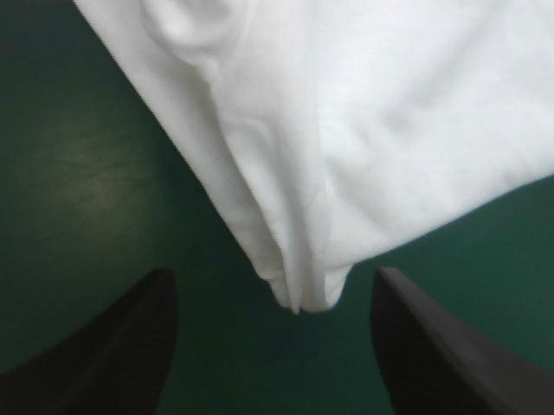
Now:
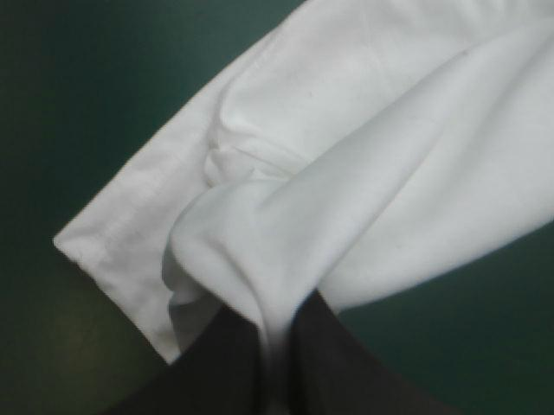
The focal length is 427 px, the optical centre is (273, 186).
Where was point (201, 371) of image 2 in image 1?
on the gripper
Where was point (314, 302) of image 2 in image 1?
on the gripper
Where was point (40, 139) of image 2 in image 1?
out of view
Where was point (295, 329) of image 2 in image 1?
on the gripper
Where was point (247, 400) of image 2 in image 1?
on the gripper
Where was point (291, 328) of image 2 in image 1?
on the gripper
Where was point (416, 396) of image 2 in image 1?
on the gripper
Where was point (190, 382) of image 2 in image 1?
on the gripper
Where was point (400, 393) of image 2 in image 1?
on the gripper
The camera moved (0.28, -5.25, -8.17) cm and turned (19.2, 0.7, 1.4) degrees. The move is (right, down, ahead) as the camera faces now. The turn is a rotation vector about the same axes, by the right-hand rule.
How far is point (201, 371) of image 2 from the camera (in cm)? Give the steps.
Match in image 1: it moves with the camera, so can't triangulate
Depth ~ 7.0 cm
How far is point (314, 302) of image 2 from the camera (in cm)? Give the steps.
Match in image 1: it moves with the camera, so can't triangulate
Depth ~ 9.5 cm
